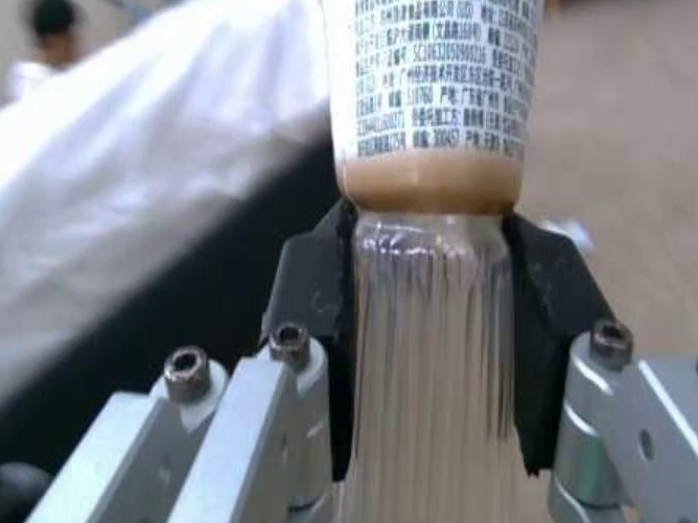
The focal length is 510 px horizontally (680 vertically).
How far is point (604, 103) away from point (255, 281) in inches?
43.10

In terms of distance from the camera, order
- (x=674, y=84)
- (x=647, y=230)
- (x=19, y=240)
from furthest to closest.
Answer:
(x=674, y=84) > (x=647, y=230) > (x=19, y=240)

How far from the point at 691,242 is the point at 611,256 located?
12.7 centimetres

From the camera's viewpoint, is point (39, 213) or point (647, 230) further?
point (647, 230)

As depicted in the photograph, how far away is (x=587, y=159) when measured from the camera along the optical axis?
47.29 inches

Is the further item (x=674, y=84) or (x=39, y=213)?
(x=674, y=84)

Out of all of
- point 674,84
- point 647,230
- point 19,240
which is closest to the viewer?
point 19,240

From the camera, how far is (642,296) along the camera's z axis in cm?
80.5

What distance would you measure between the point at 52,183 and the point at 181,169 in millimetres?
154

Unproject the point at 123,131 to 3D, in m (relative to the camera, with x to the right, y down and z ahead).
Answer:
(-0.299, -0.131, 0.685)

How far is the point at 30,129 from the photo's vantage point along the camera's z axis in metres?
0.646

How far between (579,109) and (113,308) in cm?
128.3

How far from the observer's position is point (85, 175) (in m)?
0.654

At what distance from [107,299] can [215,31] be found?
32.8 cm

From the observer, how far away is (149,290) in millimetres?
702

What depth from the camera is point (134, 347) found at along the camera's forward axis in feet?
2.319

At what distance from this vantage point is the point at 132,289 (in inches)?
27.14

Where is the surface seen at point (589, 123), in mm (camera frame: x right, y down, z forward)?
(654, -281, 1331)

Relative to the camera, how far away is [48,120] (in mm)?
653

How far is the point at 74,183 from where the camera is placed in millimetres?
648

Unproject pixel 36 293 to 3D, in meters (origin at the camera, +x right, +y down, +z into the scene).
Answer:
(-0.376, 0.029, 0.629)

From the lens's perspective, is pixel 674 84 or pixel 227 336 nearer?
pixel 227 336

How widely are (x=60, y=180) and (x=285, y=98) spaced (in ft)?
1.044
